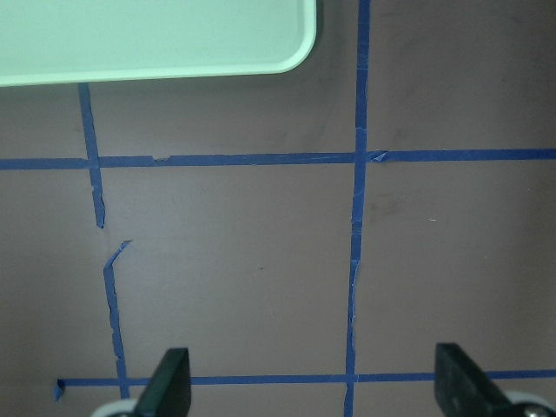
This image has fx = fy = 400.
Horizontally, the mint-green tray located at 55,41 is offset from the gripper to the left.
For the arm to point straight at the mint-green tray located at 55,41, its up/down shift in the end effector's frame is 0.181 metres up.
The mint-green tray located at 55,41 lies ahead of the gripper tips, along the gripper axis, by 0.196 metres.
